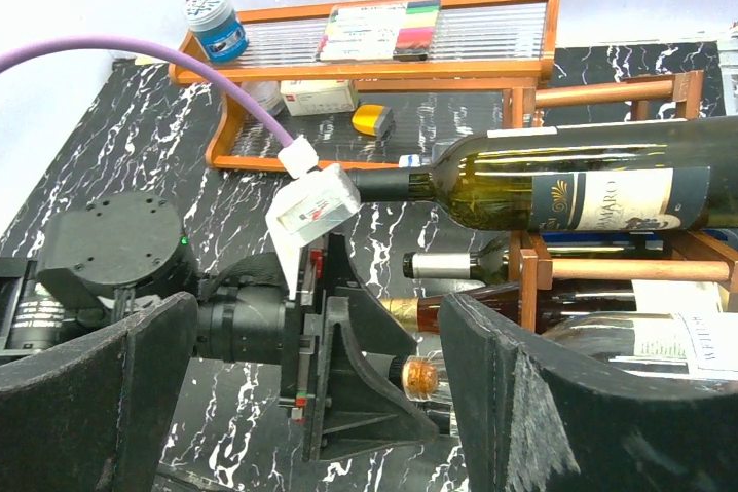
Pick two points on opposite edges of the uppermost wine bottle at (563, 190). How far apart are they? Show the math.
Real size: about 7.0 cm
Edges: (562, 127), (565, 229)
Size in the image = sqrt((565 - 562)^2 + (229 - 127)^2) = 102 px
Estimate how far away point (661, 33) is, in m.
0.643
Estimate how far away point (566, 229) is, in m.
0.308
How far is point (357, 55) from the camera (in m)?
0.534
